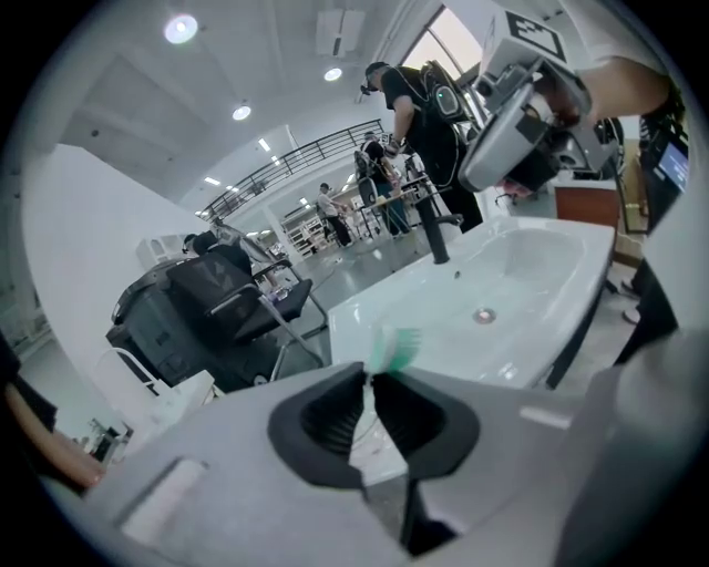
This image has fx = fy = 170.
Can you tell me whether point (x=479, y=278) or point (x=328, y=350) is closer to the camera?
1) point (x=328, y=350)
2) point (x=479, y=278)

2)

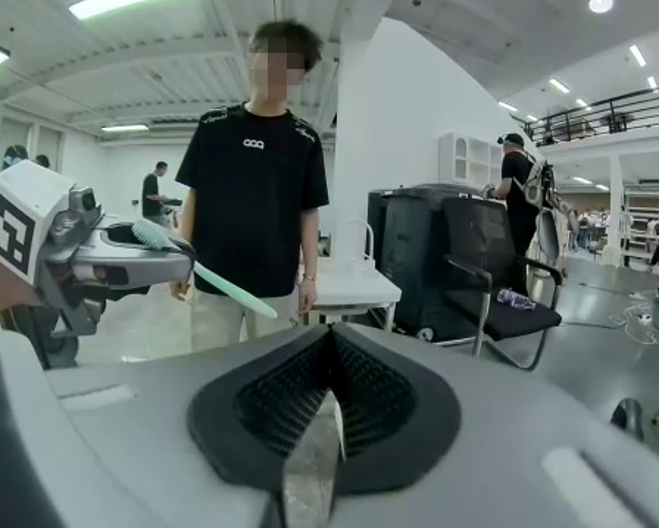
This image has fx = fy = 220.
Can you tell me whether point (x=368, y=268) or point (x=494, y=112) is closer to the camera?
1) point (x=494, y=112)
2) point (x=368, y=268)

2)

